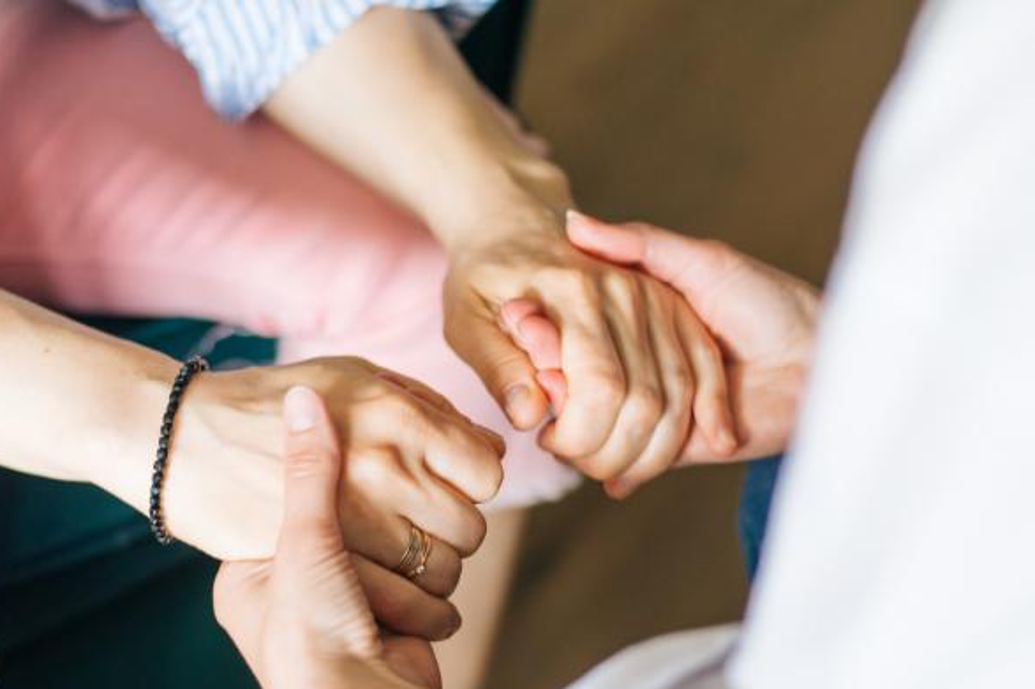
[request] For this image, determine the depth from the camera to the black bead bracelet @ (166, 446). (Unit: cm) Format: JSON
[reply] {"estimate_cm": 70.8}
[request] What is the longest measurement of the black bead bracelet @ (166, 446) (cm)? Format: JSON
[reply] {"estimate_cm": 6.7}
